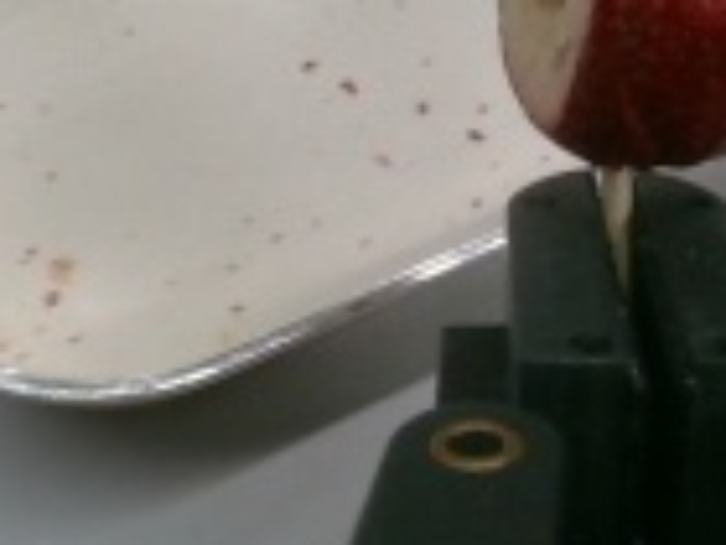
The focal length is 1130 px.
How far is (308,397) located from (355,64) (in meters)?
0.054

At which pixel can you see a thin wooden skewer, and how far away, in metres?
(619, 199), 0.088 metres

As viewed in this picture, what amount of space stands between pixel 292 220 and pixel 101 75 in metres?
0.036

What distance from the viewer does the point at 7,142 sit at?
15.4 centimetres

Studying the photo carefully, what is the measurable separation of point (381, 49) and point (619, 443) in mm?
108

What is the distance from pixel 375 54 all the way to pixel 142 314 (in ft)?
0.181

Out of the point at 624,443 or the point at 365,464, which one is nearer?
the point at 624,443

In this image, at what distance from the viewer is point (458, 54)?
0.173 meters

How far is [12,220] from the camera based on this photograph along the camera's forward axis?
148 mm

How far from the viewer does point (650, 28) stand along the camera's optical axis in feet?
0.231

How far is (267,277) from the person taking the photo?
0.148 m

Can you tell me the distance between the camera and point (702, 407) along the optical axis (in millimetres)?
71

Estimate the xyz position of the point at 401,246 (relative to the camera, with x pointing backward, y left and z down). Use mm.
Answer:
(-153, -6, -4)

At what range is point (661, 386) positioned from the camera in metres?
0.077

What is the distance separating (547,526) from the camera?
62 millimetres

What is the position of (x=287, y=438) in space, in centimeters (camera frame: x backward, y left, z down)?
(-14.0, 0.9, 2.0)

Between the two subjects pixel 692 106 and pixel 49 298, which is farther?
pixel 49 298
